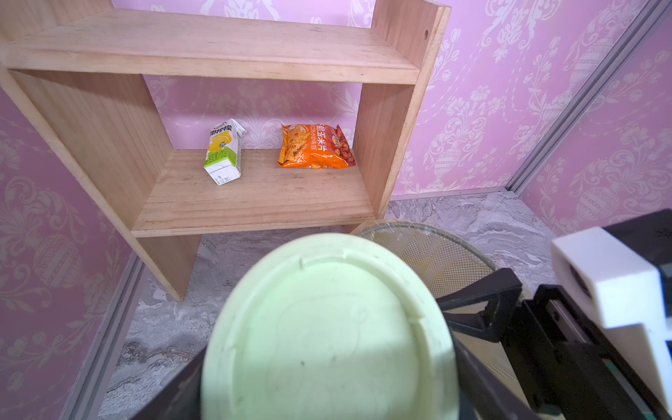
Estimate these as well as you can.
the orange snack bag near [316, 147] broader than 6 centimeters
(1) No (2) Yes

2

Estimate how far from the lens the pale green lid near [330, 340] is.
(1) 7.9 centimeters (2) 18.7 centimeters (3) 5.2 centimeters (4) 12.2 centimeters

1

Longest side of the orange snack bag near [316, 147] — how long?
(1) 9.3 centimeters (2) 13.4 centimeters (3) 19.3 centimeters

2

